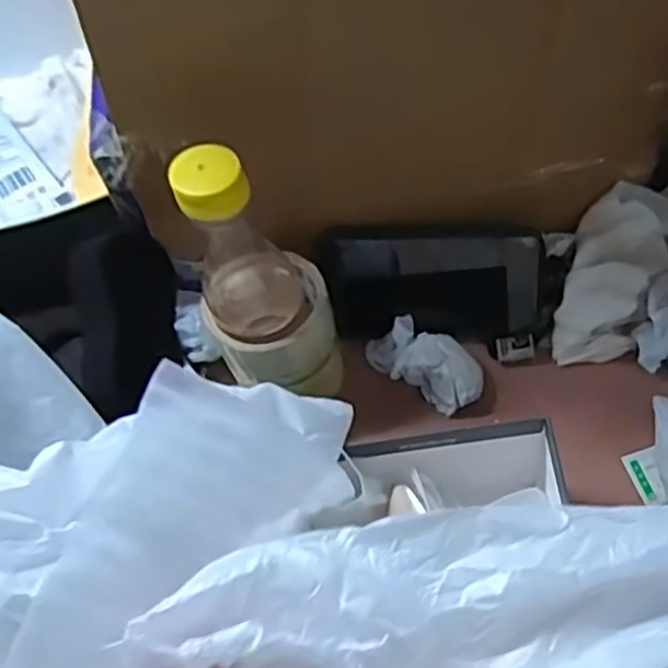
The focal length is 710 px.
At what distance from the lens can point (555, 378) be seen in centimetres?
54.6

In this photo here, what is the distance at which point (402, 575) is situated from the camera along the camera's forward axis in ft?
0.858

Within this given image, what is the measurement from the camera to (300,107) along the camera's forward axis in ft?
1.610

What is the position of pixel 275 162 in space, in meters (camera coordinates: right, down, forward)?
(-0.031, -0.102, 0.514)

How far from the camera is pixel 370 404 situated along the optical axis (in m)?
0.559

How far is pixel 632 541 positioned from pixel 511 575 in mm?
55

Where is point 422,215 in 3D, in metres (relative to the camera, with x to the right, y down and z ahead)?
(0.070, -0.080, 0.551)

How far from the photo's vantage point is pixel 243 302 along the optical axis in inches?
19.43

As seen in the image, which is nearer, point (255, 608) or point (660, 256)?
point (255, 608)

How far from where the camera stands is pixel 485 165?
527 millimetres

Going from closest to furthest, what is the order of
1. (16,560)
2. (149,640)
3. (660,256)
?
(149,640) → (16,560) → (660,256)

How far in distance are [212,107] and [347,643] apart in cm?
34.6

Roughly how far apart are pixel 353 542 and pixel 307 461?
7.9 cm

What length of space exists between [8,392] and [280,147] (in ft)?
0.734

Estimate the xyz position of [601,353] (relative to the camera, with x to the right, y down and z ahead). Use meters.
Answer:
(0.212, 0.016, 0.540)

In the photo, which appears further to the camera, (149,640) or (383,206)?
(383,206)

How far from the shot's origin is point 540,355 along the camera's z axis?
0.553 m

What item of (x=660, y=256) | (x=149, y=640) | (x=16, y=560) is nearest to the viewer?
(x=149, y=640)

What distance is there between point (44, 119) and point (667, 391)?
0.639m

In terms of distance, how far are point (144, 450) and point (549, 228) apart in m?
0.383

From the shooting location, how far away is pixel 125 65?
46.0 centimetres

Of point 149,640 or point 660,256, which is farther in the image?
point 660,256

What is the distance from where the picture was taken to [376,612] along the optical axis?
0.794ft
